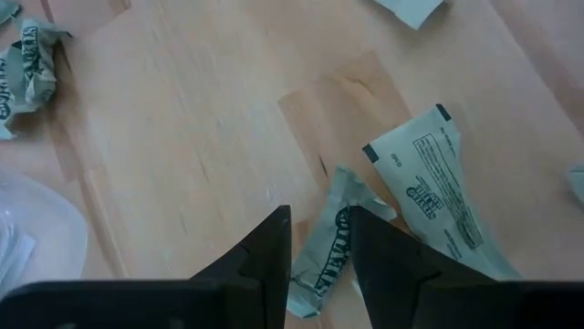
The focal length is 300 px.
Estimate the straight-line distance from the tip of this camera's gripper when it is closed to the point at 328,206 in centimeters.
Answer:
0.5

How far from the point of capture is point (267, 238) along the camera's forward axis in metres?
0.078

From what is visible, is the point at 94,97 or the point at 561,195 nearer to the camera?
the point at 561,195

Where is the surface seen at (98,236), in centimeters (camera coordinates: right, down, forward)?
(-9.1, 3.2, 13.6)

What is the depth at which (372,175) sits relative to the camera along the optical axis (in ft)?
0.367

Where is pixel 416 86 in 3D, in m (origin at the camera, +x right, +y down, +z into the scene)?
(0.046, -0.030, 0.111)

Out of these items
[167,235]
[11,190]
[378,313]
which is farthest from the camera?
[11,190]

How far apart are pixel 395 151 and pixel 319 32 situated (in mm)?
58

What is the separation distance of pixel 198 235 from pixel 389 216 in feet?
0.256

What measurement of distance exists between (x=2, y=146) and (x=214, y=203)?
12.5 cm

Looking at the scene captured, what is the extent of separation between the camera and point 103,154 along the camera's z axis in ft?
0.456

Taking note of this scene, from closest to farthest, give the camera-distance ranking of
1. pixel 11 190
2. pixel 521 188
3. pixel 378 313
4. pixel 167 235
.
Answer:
pixel 378 313 < pixel 521 188 < pixel 167 235 < pixel 11 190

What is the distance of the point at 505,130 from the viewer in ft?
0.338

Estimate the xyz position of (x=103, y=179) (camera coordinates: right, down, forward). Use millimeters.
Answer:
(-90, 6, 138)

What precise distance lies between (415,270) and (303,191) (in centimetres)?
6.1

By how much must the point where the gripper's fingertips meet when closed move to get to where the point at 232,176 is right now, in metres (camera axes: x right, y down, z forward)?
(-0.036, -0.015, 0.014)

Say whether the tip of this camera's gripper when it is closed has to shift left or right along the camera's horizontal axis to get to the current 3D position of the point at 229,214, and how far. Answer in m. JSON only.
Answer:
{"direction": "left", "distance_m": 0.037}

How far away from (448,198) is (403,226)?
18 millimetres

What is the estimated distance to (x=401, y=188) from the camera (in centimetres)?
10.7

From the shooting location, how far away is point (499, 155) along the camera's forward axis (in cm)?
10.3

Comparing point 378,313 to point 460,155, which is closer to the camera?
point 378,313

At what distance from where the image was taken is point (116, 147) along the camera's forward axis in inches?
5.42

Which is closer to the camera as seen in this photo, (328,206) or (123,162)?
(328,206)

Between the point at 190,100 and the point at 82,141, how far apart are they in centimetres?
6.0

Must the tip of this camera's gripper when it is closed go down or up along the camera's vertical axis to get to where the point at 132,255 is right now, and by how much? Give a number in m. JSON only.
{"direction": "down", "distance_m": 0.020}

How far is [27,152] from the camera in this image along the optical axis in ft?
0.489

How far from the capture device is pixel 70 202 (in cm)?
14.1
